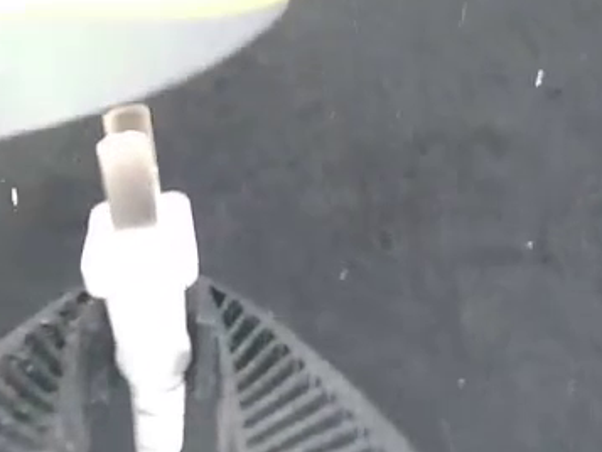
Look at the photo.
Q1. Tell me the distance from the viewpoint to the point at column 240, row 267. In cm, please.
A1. 18.9 cm

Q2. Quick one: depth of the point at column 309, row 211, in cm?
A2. 19.5 cm

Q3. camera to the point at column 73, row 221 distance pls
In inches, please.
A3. 7.2 in

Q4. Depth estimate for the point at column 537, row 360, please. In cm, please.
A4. 20.0 cm

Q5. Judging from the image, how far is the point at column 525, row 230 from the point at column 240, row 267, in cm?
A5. 7.4 cm

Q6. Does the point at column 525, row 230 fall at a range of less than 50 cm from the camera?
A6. yep

